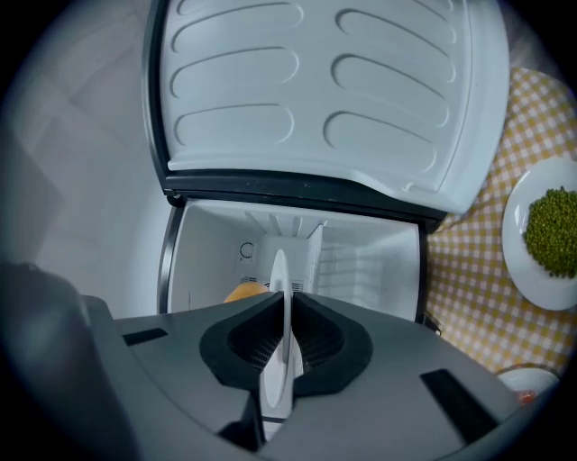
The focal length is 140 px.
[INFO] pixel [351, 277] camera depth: 37.4 cm.
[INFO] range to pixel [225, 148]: 13.4 cm.
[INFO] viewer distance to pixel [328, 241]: 36.9 cm.
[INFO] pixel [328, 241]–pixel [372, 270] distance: 14.3 cm.
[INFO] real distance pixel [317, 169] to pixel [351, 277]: 35.6 cm.
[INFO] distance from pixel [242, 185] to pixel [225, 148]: 4.7 cm.
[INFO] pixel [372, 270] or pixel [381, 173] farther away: Pixel [372, 270].
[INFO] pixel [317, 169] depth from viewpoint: 13.2 cm.
